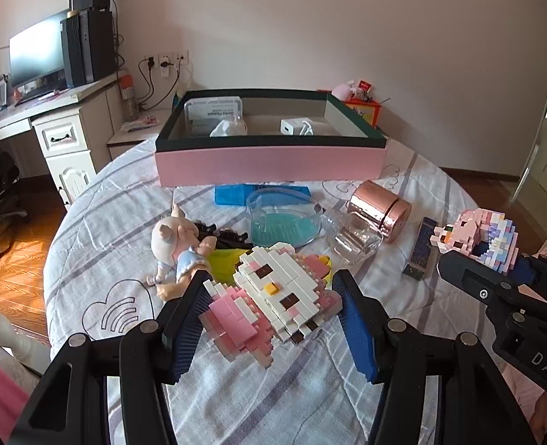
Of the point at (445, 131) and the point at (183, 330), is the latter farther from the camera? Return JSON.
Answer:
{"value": false}
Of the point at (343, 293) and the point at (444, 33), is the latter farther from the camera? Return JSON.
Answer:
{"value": true}
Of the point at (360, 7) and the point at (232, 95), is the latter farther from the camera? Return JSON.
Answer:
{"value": false}
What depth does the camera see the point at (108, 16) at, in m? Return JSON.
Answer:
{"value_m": 0.784}
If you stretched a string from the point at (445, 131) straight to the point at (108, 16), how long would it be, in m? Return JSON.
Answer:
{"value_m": 2.351}
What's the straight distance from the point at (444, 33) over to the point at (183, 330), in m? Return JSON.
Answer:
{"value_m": 2.029}
